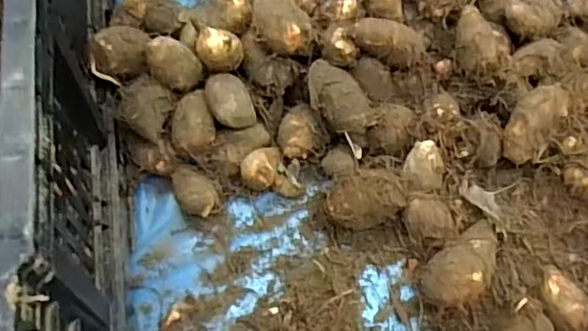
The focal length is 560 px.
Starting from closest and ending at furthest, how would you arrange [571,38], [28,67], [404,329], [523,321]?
[28,67], [523,321], [404,329], [571,38]

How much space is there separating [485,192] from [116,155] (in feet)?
0.949

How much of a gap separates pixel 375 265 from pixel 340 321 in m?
0.054

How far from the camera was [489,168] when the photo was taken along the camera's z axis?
1.436ft

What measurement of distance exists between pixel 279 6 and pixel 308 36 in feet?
0.104

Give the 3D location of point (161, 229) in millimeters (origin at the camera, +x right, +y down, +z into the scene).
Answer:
(-105, 50, 460)

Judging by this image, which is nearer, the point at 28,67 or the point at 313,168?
the point at 28,67

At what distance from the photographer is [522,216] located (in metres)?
0.432

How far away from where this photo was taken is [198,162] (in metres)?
0.444

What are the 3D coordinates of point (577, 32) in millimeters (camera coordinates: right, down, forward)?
(245, -115, 464)

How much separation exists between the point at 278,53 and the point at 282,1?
39 millimetres

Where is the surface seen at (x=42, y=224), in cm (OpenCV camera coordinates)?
(-10.3, 2.4, 24.0)

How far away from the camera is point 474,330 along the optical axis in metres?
0.400

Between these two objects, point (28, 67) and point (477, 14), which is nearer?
point (28, 67)

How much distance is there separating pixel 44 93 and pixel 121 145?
0.637 ft

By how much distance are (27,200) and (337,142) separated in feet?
0.868

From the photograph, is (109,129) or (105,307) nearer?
(105,307)

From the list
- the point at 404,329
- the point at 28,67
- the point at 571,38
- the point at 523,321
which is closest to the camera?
the point at 28,67

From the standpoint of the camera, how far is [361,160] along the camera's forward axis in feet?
1.478

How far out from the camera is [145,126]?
43.5cm

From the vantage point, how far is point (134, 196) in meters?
0.469

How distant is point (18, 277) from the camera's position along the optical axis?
0.220m

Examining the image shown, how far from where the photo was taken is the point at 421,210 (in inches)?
16.22
